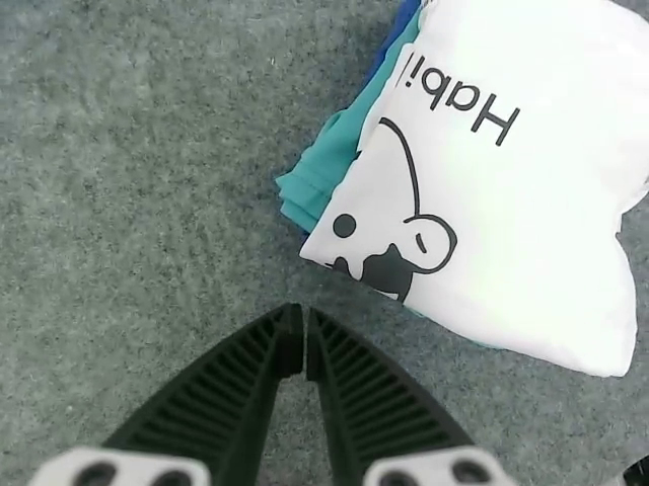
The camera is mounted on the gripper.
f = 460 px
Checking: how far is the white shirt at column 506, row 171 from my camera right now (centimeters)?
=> 20.5 centimeters
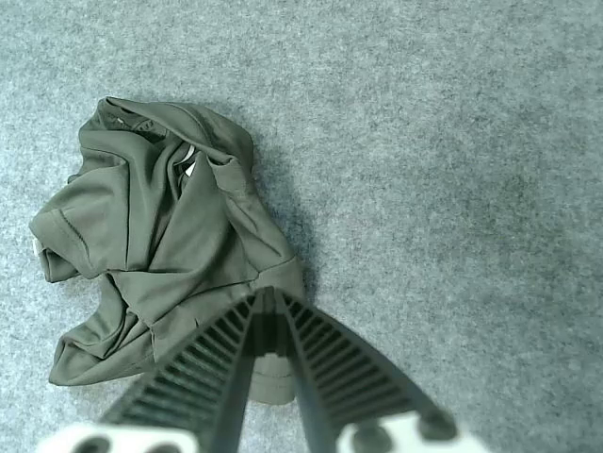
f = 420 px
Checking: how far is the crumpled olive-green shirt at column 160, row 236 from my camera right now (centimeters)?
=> 29.0 centimeters
